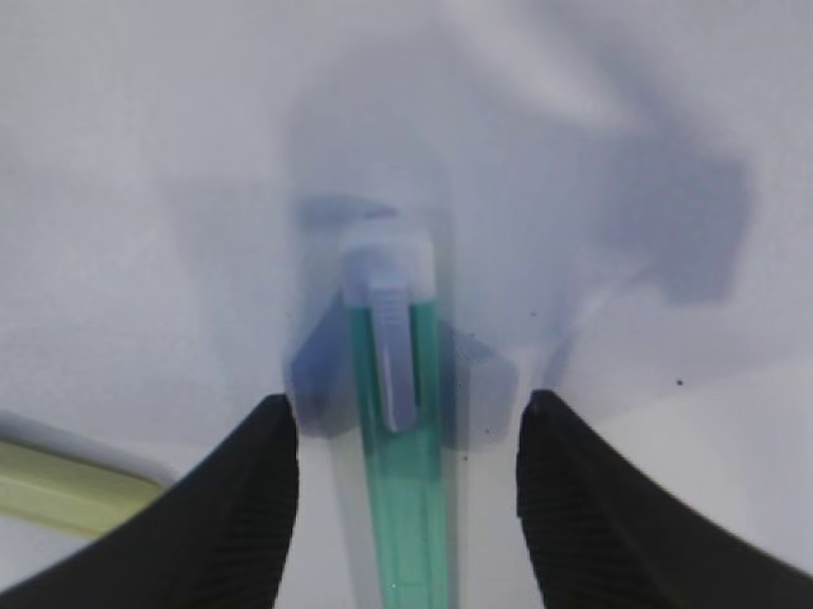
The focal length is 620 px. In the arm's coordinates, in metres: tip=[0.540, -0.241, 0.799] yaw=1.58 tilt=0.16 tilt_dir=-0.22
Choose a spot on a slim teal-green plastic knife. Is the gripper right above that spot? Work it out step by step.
Slim teal-green plastic knife: pixel (404, 444)
Going straight down, the gripper lands at: (402, 411)
Offset right in the picture: about 0.000 m
Offset up in the picture: about -0.002 m
Picture right, in the arm's axes = (cos(yaw), sin(yaw)) = (cos(1.58), sin(1.58)) = (-0.009, 1.000)
Picture up, in the arm's axes = (-sin(yaw), cos(yaw)) = (-1.000, -0.009)
Move = offset right * picture right + offset up * picture up = 0.000 * (-0.009, 1.000) + (-0.002) * (-1.000, -0.009) = (0.002, 0.000) m
New position = tip + move = (0.540, -0.241) + (0.002, 0.000) = (0.542, -0.241) m
Length of the move = sqrt(0.002^2 + 0.000^2) = 0.002 m
Lined up (within 0.02 m)? 0.002 < 0.02, so yes
